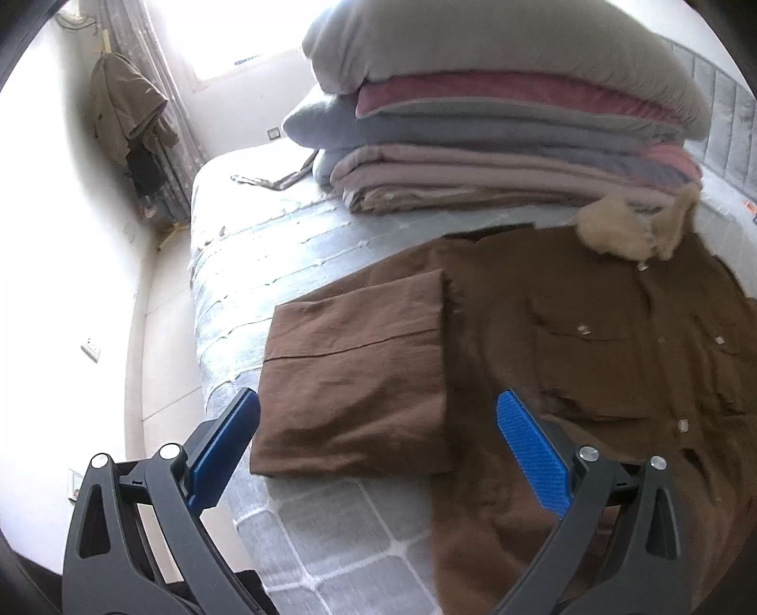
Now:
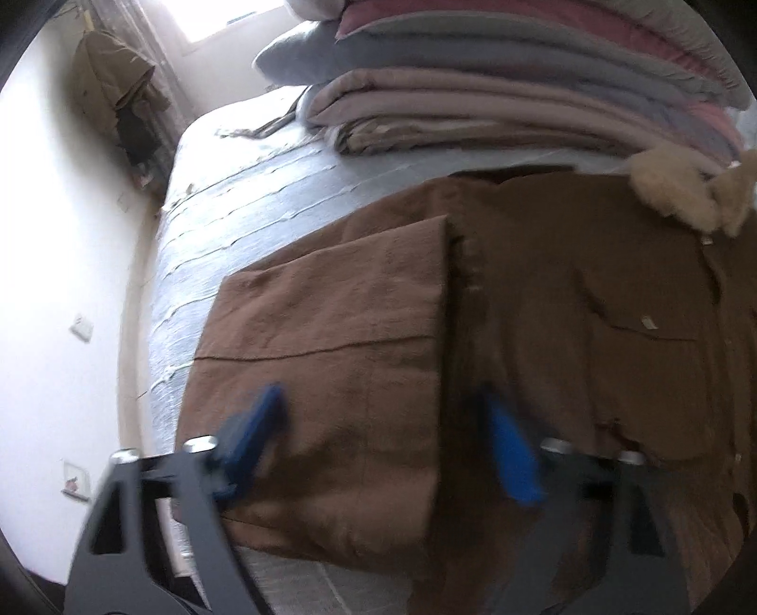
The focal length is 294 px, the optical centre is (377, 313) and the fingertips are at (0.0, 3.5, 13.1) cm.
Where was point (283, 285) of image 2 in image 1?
[336, 310]
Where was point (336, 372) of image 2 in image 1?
[385, 351]
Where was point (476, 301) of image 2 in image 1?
[459, 318]
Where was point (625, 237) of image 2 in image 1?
[567, 273]
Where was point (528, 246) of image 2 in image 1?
[494, 284]
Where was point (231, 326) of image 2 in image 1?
[296, 337]
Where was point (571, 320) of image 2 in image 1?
[522, 330]
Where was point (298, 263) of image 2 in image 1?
[345, 297]
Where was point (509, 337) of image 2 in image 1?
[480, 339]
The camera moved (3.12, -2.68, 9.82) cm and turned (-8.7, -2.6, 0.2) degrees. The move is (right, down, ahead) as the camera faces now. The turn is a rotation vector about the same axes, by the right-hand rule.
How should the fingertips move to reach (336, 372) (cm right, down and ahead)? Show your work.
In image 1: (385, 351)
Lens distortion: small
Without the rotation = (385, 351) rotated by (8.7, 2.6, -0.2) degrees = (398, 306)
Disparity in y = 306 - 372 = -66 px
Pixels from centre = 306 - 313 = -7 px
Depth = (focal length × move down - pixels from centre × move ahead) / disparity = (294 × (-2.68) - (-7) × 9.82) / (-66) = (-787.92 - (-68.74)) / (-66) = -719.18 / (-66) = 10.9 cm
Right of the camera = (x - centre x) × depth / focal length = (336 - 377) × 10.9 / 294 = -1.5 cm
Down from the camera = (y - centre y) × depth / focal length = (372 - 313) × 10.9 / 294 = 2.2 cm
From the fingertips = (right, down, depth) - fingertips = (-1.5, 2.2, 10.9) - (0.0, 3.5, 13.1) = (-1.5, -1.3, -2.2) cm
Between the fingers? maybe
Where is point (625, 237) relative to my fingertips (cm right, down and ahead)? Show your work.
In image 1: (567, 273)
Lens distortion: too large to triangulate
Depth by eye ≈ 17.4 cm
Right of the camera ≈ 20.6 cm
Down from the camera ≈ -6.3 cm
From the fingertips = (right, down, depth) - fingertips = (20.6, -6.3, 17.4) - (0.0, 3.5, 13.1) = (20.6, -9.8, 4.3) cm
Between the fingers? no
